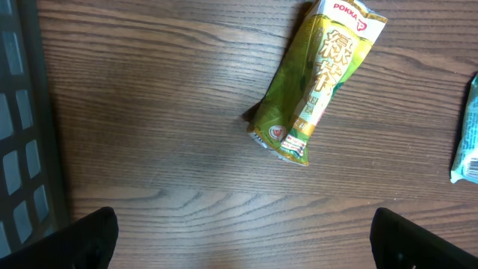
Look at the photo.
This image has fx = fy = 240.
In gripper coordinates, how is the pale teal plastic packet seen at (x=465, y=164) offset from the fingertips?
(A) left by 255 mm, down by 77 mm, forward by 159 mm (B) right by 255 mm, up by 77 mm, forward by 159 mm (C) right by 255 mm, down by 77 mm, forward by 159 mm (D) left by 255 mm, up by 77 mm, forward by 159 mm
C
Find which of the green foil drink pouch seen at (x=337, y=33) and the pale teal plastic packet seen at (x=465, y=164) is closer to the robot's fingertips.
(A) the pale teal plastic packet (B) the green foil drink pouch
B
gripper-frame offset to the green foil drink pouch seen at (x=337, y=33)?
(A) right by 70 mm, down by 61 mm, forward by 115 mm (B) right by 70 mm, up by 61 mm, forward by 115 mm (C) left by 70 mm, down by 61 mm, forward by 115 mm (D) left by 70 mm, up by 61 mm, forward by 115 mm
B
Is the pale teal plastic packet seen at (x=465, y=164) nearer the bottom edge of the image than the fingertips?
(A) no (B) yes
A
